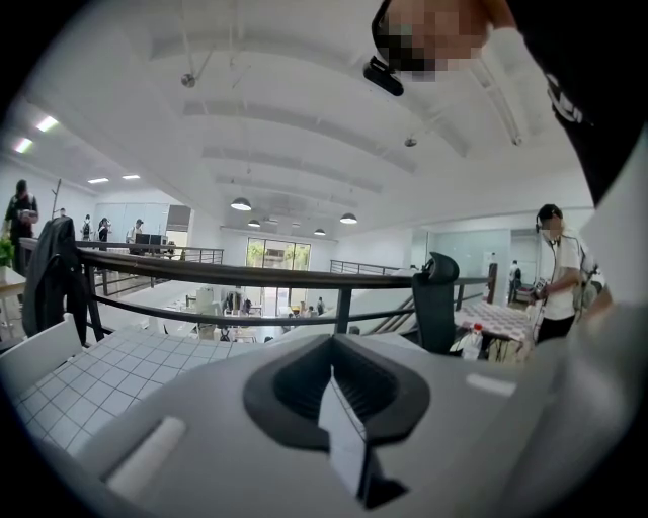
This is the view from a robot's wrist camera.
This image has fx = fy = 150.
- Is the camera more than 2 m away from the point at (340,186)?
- Yes.
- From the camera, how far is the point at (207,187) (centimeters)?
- Roughly 386.0 cm.
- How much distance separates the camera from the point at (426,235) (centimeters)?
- Roughly 447.3 cm.
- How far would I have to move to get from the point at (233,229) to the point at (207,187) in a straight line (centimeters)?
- Roughly 182.9 cm.
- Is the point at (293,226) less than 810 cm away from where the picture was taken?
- Yes.
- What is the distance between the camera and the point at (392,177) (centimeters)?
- Roughly 379.1 cm.
